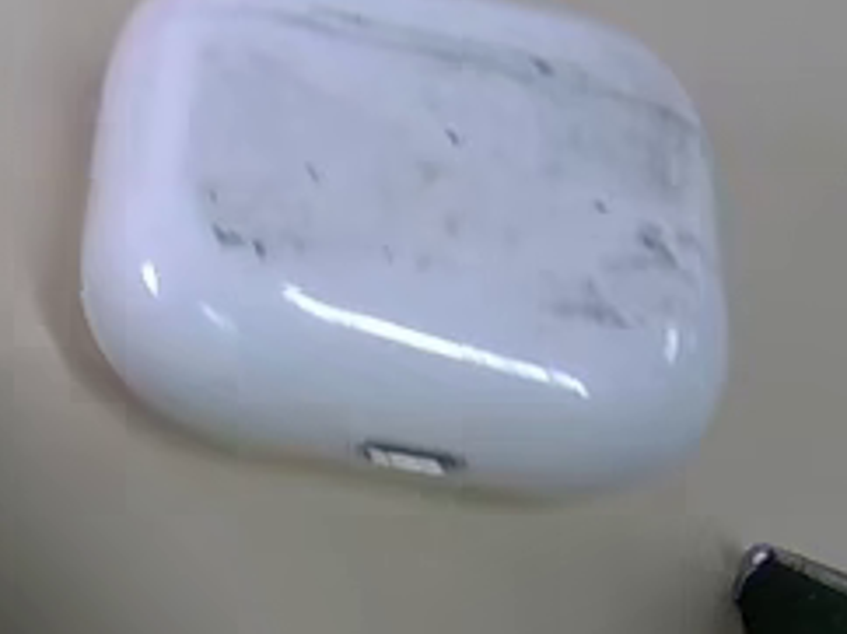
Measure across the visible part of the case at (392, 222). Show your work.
Real size ≈ 4.5 cm
Edge pixels: (90, 174), (722, 276)
Size in the image = sqrt((722 - 90)^2 + (276 - 174)^2) = 640 px
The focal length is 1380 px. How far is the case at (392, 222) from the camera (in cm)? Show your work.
Distance = focal length * real size / size in the image = 1380 * 4.5 / 640 = 9.7 cm
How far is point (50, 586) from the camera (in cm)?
9.7
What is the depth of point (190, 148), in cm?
9.2
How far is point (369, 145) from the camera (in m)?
0.095
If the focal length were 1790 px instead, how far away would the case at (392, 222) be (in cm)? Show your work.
Distance = focal length * real size / size in the image = 1790 * 4.5 / 640 = 12.6 cm
